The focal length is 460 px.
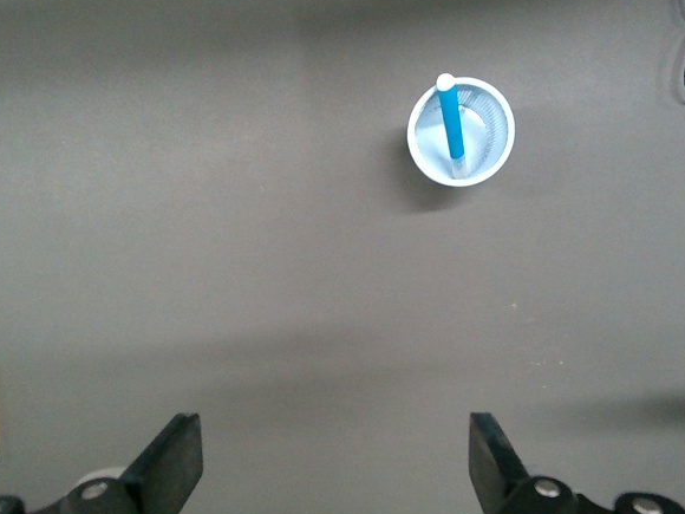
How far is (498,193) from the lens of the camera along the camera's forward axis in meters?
0.49

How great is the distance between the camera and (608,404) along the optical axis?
50.6 centimetres

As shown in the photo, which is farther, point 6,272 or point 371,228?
point 6,272

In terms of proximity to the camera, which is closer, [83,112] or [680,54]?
[680,54]

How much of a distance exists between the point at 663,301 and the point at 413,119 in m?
0.35

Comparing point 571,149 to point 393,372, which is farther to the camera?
point 393,372

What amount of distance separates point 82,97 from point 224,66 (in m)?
0.17

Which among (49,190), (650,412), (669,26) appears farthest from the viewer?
(49,190)

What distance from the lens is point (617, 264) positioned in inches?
19.06

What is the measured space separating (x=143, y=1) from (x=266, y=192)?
9.60 inches

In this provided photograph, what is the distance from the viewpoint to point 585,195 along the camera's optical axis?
0.48 meters

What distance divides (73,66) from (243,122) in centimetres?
20.6

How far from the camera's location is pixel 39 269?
56.5 centimetres

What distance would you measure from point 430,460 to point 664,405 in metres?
0.27

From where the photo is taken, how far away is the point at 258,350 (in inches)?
21.50

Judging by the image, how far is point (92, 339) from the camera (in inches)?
22.43

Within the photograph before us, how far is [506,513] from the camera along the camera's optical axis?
9.5 centimetres

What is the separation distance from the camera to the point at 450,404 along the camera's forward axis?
0.53 metres

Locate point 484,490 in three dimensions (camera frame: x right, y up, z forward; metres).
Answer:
(0.041, -0.067, 0.127)

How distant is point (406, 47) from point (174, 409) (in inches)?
19.79

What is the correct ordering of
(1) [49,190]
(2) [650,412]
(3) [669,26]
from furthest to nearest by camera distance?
(1) [49,190] → (2) [650,412] → (3) [669,26]

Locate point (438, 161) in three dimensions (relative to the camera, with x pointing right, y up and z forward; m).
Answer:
(0.102, 0.101, 0.481)

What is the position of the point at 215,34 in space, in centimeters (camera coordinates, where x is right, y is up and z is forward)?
(-13.7, 24.1, 50.2)
